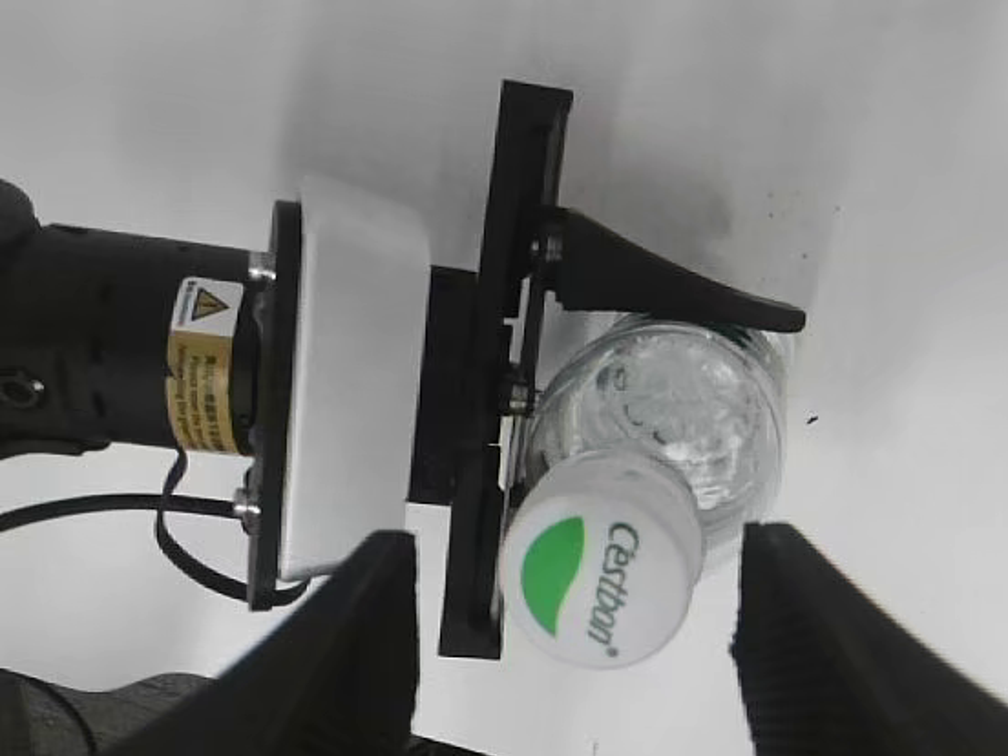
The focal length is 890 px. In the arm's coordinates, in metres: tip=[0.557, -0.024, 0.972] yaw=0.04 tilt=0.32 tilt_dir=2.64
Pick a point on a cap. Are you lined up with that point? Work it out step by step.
Cap: pixel (601, 561)
Going straight down, the gripper lands at: (610, 540)
Error right in the image ≈ -0.001 m
Error up in the image ≈ -0.004 m
Image right, in the arm's axes = (cos(yaw), sin(yaw)) = (cos(0.04), sin(0.04)) = (0.999, 0.040)
Image up, in the arm's axes = (-sin(yaw), cos(yaw)) = (-0.040, 0.999)
Move = error right × image right + error up × image up = -0.001 × (0.999, 0.040) + (-0.004) × (-0.040, 0.999) = (-0.001, -0.004) m
New position = tip + move = (0.557, -0.024) + (-0.001, -0.004) = (0.556, -0.028) m
Distance to move = √((-0.001)² + (-0.004)²) = 0.004 m
Lined up (within 0.02 m)? 0.004 < 0.02, so yes
